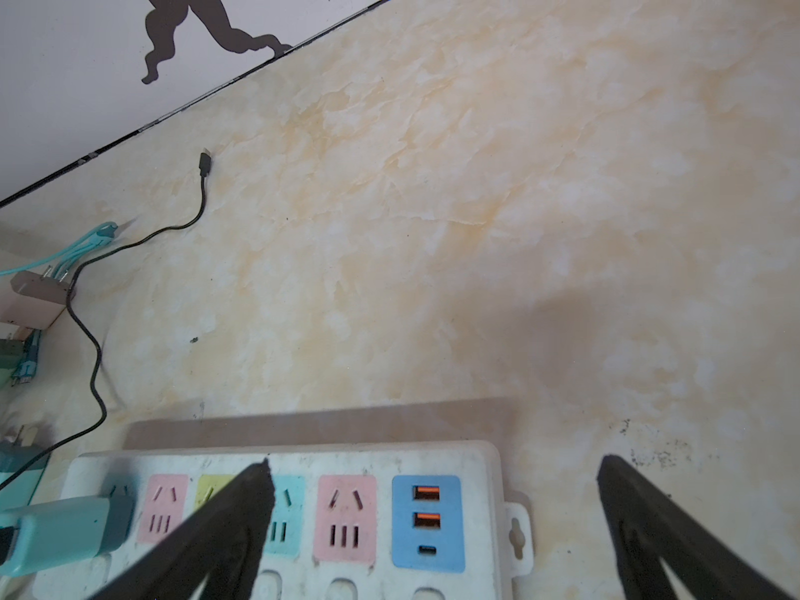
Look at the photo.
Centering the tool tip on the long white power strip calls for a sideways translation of 0.7 inches left.
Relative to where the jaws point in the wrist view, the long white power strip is 2.8 inches down.
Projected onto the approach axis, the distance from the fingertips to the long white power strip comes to 1.2 inches.
